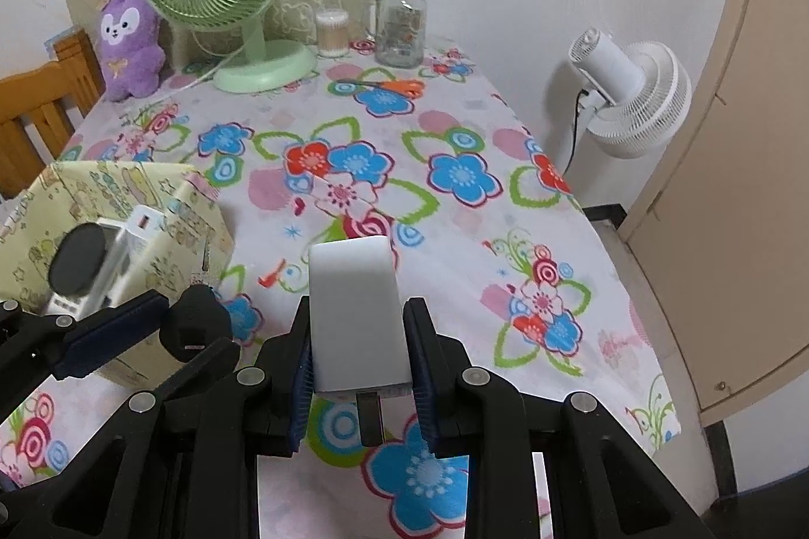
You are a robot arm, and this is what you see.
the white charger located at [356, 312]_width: 0.024 meters
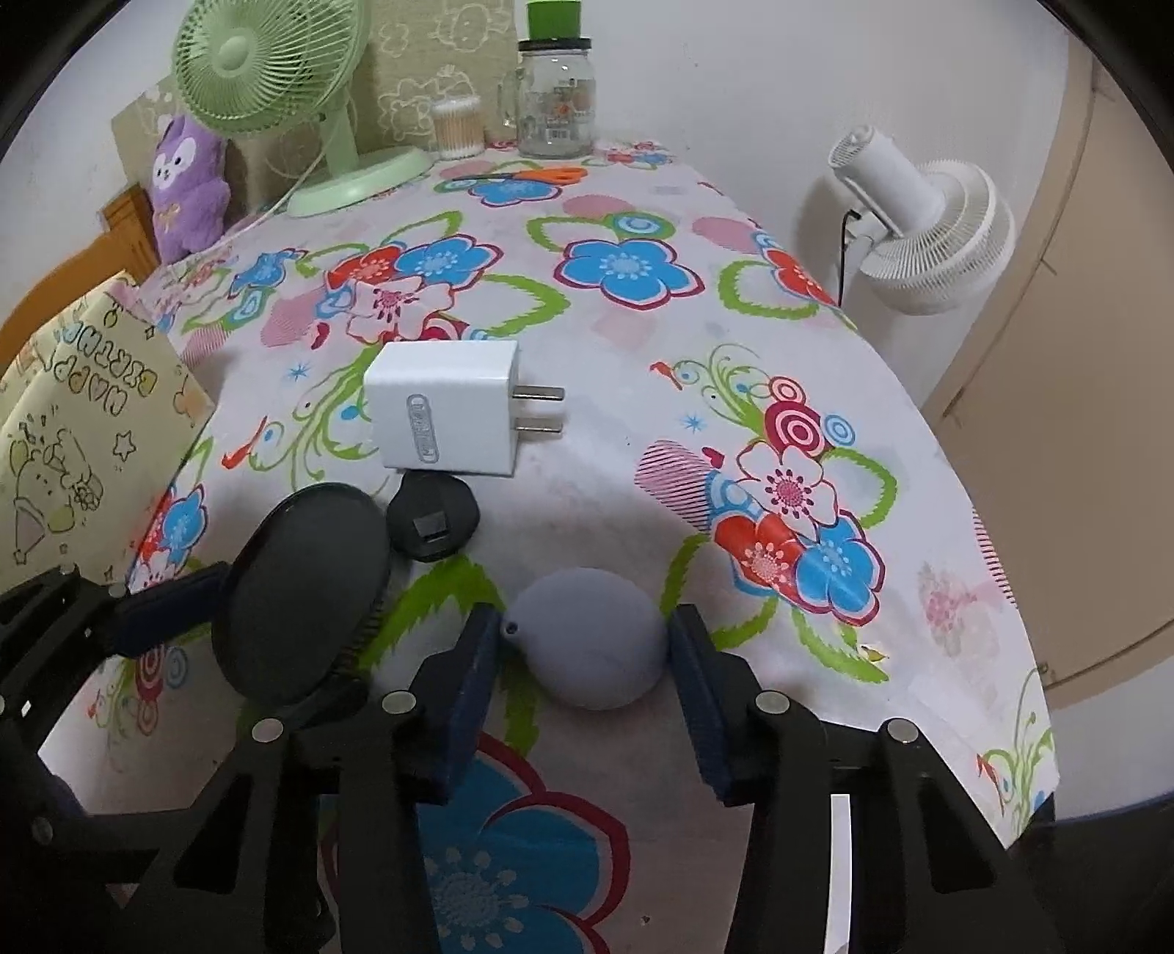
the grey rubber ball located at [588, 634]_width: 0.036 meters
